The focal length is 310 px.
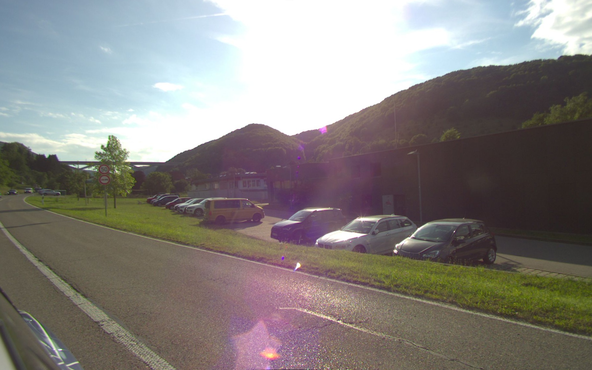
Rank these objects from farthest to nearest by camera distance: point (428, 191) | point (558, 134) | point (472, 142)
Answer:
point (428, 191) > point (472, 142) > point (558, 134)

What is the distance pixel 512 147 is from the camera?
58.8ft

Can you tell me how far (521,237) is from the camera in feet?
49.6

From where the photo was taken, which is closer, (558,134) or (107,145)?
(558,134)

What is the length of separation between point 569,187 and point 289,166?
2758cm

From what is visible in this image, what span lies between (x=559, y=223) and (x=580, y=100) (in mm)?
43049

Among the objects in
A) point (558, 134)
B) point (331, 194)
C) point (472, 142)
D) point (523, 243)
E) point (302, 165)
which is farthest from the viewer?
point (302, 165)

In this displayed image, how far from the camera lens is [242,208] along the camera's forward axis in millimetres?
24055

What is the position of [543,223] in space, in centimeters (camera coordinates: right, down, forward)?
(1378, 210, 1679)

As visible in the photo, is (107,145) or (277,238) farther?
(107,145)

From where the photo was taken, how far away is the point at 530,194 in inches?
680

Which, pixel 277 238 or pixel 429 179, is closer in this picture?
pixel 277 238

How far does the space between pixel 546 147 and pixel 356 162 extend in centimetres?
1431

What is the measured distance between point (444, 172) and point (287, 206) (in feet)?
68.0

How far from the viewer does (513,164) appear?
17.9m

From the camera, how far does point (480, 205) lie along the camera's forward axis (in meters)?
19.5

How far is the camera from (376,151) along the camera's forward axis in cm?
2670

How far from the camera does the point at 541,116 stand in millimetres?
55876

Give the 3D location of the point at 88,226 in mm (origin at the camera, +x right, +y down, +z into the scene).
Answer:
(-8810, 1783, 13318)

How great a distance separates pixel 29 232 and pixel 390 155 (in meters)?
23.1

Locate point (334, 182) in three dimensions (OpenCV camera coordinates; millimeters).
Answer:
(4455, -166, 31628)

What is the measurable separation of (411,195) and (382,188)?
2820 millimetres

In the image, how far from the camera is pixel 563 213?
52.7ft
